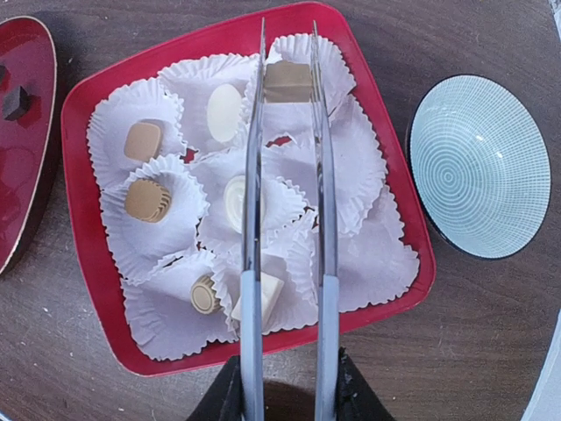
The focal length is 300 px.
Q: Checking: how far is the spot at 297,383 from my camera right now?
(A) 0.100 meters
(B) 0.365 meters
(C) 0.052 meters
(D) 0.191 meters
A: D
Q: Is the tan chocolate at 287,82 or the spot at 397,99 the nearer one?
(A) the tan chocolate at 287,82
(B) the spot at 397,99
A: A
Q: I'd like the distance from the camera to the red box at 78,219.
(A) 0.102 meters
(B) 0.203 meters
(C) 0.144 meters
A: C
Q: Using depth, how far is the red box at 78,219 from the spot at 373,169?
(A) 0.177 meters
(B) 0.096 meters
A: A
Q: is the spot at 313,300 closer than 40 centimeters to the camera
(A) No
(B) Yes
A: B
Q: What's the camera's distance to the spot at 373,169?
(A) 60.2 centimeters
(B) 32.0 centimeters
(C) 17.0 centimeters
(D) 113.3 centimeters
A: C
